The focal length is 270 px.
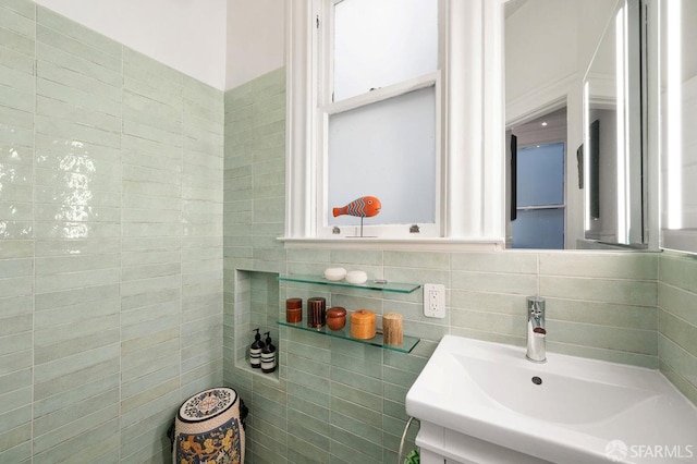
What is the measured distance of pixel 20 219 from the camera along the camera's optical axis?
0.99m

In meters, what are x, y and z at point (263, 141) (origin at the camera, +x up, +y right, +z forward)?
(0.51, -0.48, 1.50)

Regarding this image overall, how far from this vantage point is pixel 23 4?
993 millimetres

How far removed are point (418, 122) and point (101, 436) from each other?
1976mm

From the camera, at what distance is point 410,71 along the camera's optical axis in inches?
47.1

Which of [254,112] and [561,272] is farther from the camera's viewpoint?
[254,112]

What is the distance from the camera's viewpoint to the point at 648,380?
72cm

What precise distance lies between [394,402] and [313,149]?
122 centimetres

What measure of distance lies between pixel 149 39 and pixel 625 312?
7.37ft

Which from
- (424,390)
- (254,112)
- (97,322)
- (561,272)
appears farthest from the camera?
(254,112)

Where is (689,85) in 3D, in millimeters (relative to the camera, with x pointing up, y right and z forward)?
(350, 816, 635)

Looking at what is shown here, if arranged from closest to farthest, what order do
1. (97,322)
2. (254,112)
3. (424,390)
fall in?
(424,390)
(97,322)
(254,112)

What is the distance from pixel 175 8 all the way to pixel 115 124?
76cm

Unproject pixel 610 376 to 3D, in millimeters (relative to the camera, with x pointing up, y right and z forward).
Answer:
(-403, 732, 742)

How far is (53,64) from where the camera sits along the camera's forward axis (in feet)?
3.47

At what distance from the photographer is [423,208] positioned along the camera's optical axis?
1.16 meters

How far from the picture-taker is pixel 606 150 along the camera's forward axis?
0.92m

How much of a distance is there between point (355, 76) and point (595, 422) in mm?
1567

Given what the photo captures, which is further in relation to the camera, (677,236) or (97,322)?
(97,322)

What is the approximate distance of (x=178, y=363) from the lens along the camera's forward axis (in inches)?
56.8

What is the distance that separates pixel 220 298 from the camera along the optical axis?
5.42 ft

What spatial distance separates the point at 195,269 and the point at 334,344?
91cm
